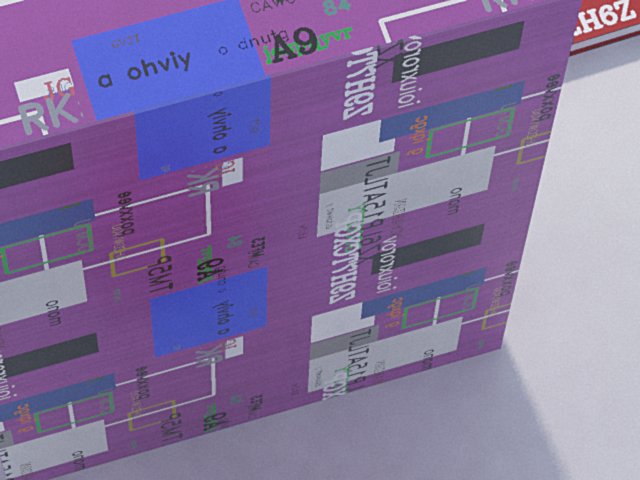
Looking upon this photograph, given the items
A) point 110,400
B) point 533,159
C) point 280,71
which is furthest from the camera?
point 110,400

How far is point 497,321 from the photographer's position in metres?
1.035

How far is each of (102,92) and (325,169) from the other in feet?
0.341

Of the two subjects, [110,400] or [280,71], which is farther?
[110,400]

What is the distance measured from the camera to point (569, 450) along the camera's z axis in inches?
41.23

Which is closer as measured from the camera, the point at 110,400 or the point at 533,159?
the point at 533,159

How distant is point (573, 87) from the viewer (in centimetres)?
112.0

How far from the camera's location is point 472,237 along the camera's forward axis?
0.950 m

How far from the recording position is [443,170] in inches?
34.98

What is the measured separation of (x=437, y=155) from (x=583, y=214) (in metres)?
0.230

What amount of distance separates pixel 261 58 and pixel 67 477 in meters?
0.302

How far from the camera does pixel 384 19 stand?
79.7cm

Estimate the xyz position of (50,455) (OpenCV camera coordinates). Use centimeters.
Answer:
(-10.7, 8.6, 101.2)

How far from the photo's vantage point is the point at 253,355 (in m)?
0.985

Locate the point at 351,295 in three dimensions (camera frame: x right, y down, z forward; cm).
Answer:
(1.2, 2.1, 96.3)

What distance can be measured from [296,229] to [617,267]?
0.233m

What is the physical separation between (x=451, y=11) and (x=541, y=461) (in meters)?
0.299

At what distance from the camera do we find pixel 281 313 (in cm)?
95.7

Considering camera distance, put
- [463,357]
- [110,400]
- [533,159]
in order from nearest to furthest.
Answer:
[533,159]
[110,400]
[463,357]

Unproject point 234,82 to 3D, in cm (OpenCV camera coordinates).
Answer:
(-2.6, -4.9, 78.6)

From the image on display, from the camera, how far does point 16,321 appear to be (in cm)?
88.9

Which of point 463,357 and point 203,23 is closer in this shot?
point 203,23

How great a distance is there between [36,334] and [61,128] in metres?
0.145
